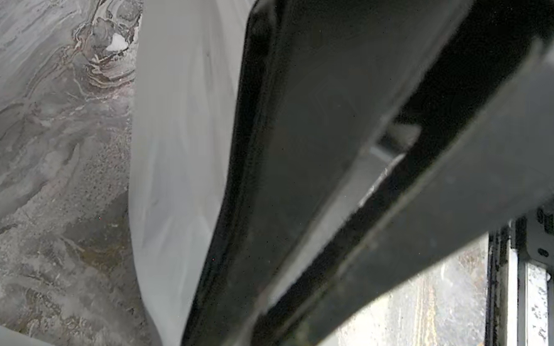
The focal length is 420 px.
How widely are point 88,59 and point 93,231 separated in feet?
0.51

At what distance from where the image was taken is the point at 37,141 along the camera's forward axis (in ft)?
1.10

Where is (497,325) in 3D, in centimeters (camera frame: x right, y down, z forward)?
(19.2, 12.6, 39.4)

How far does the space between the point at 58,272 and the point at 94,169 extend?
8.3cm

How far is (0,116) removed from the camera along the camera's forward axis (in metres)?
0.33

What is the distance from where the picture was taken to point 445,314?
1.261 feet

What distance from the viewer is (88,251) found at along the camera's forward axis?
31.8 centimetres

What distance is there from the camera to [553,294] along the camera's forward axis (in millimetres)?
418

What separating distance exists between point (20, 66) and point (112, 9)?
0.10m

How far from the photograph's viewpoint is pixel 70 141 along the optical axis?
0.34m

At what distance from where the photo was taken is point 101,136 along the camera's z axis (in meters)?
0.35

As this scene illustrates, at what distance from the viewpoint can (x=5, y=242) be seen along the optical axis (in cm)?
30.3

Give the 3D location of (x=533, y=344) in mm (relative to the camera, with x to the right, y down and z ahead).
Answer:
(223, 141, 395)

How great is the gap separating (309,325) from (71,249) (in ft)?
0.94

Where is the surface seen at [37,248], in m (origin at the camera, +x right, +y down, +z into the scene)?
(-0.185, 0.054, 0.308)

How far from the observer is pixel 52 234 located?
1.032 feet
